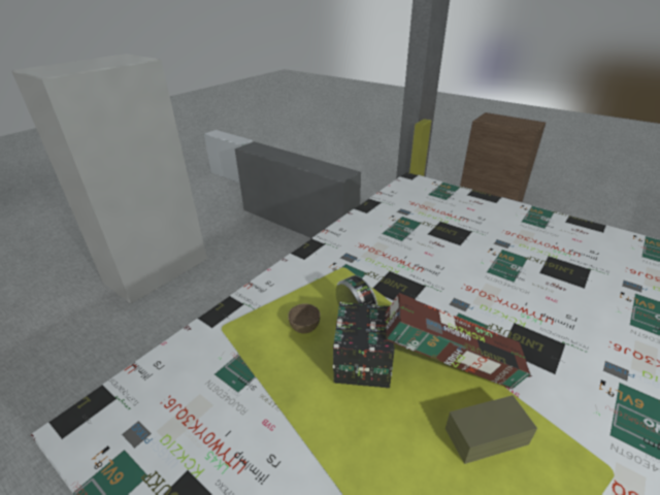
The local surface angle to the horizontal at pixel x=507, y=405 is 0°.
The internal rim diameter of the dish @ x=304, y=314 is 0.055 meters.
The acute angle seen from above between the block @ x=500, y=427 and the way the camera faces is 75°.
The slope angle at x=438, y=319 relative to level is 24°.
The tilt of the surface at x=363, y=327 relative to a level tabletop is 0°.
